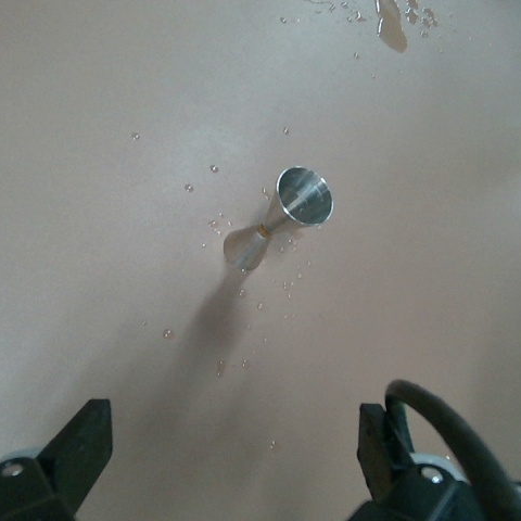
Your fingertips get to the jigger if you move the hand 4.2 cm right, 9.7 cm up and 16.9 cm forward.
